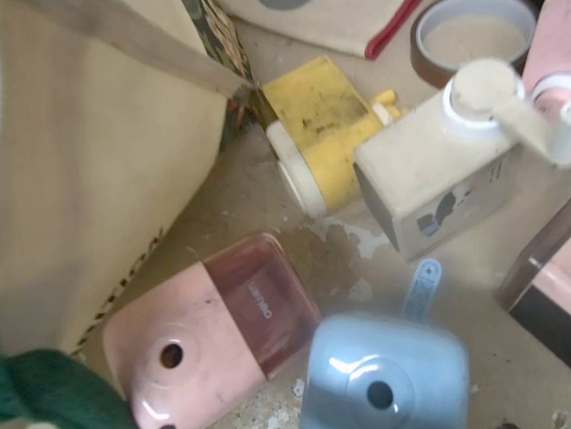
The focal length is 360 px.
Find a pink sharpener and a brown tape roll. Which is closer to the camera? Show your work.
Pink sharpener: pixel (209, 336), depth ~ 13.8 cm
Brown tape roll: pixel (472, 2), depth ~ 28.6 cm
Depths: 13.8 < 28.6
Answer: pink sharpener
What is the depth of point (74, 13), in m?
0.088
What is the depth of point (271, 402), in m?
0.194
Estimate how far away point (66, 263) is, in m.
0.110
